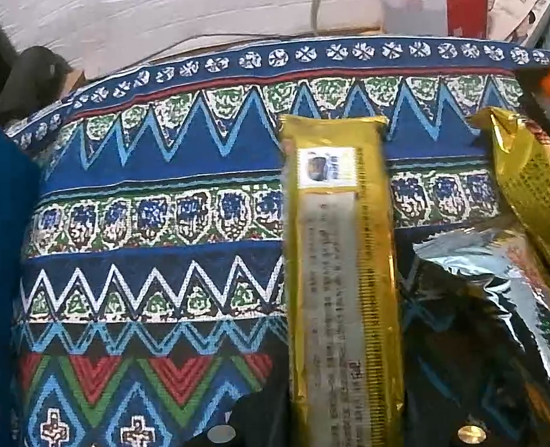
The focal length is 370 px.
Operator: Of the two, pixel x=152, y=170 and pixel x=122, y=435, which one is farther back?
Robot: Pixel x=152, y=170
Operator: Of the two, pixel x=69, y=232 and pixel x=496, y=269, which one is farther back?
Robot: Pixel x=69, y=232
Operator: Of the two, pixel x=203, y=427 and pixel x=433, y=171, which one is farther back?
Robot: Pixel x=433, y=171
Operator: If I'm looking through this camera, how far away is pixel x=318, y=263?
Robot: 4.2 inches
